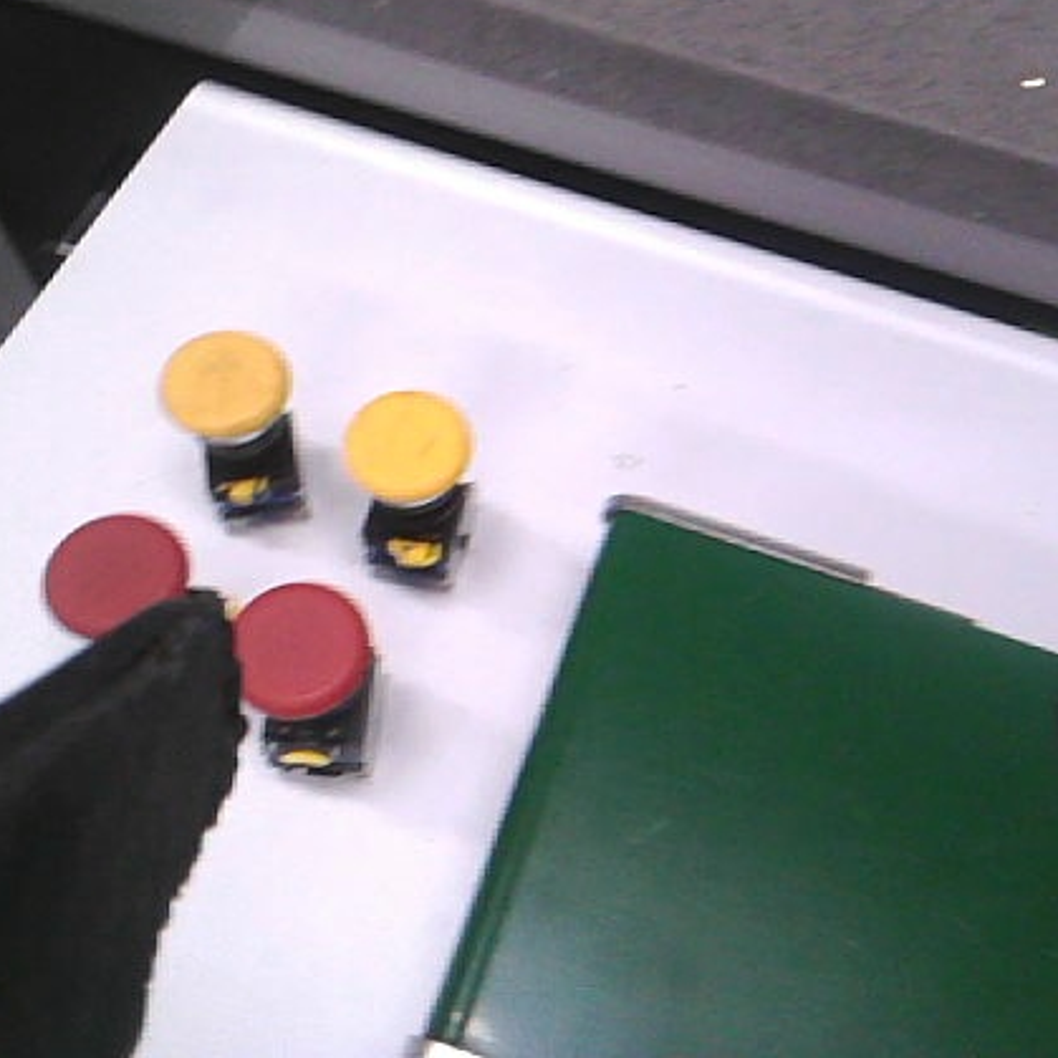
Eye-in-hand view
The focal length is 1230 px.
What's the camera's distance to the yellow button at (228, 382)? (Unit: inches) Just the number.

14.6

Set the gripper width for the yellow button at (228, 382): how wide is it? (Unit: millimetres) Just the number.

36

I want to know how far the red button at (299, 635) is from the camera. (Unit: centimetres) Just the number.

33.2

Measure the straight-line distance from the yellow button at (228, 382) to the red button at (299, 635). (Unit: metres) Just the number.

0.085

